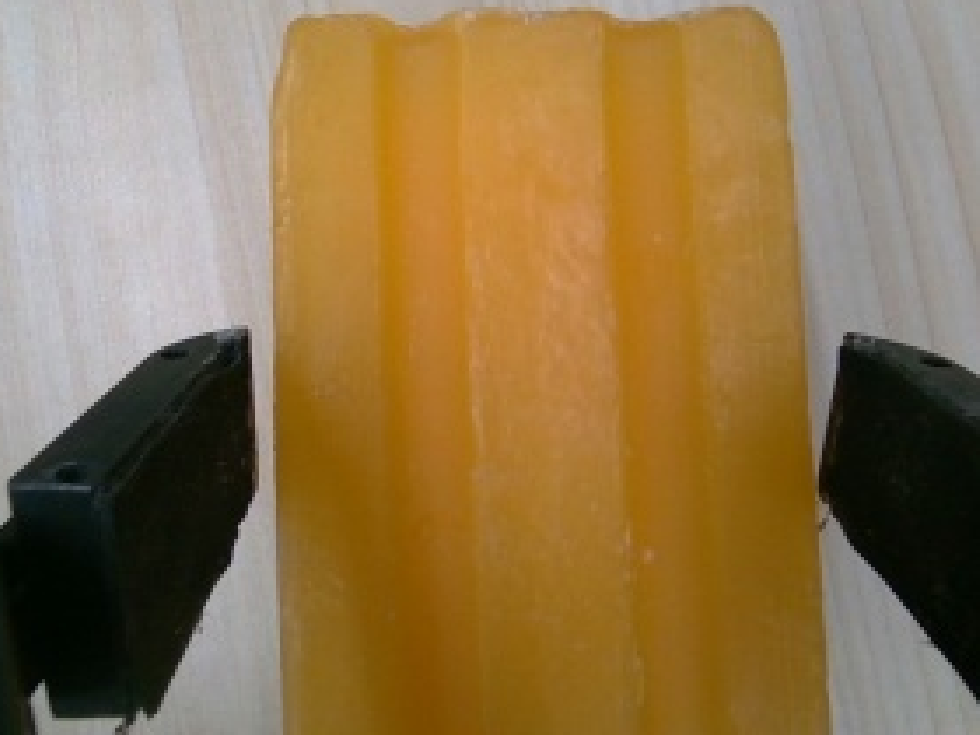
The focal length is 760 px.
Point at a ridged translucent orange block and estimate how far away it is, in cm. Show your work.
Pixel: (551, 572)
Edge pixels: (278, 383), (803, 369)
Size in the image = √((803 − 278)² + (383 − 369)²) = 525 px
Real size ≈ 7.0 cm
Distance = focal length × real size ÷ size in the image = 760 × 7.0 ÷ 525 = 10.1 cm
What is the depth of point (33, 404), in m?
0.182
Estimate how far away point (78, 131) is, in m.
0.187
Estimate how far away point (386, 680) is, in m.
0.098
